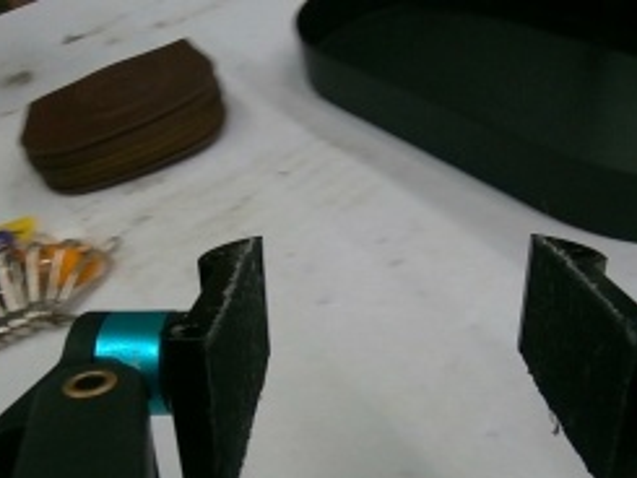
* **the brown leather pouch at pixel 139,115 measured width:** 0.098 meters
